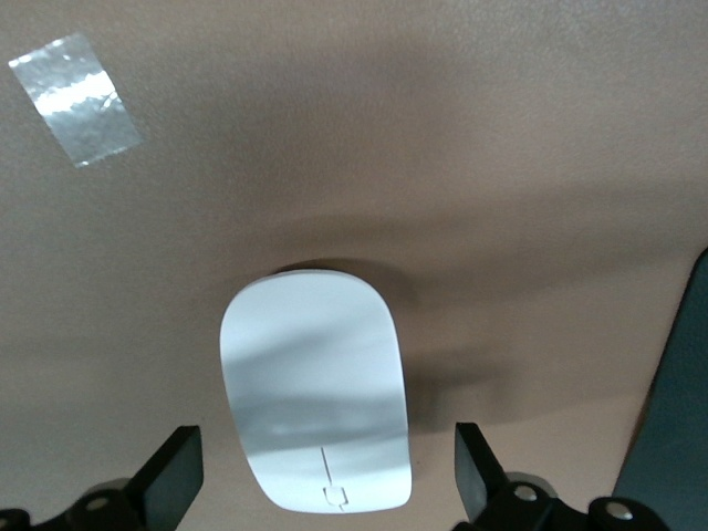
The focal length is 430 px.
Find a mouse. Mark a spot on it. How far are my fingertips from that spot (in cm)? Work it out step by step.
Where the fingertips would meet: pixel (330, 432), depth ≈ 16.4 cm
Mouse: pixel (313, 365), depth ≈ 13.5 cm
Ahead = object depth − fingertip depth = 13.5 − 16.4 = -2.9 cm
Right of the fingertips ≈ -0.3 cm
Down from the fingertips ≈ -3.2 cm
Straight-line distance = √(ahead² + right² + down²) = √((-2.9)² + (-0.3)² + (-3.2)²) = 4.3 cm
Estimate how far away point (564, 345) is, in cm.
15.0
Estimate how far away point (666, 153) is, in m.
0.121
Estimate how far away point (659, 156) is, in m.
0.121
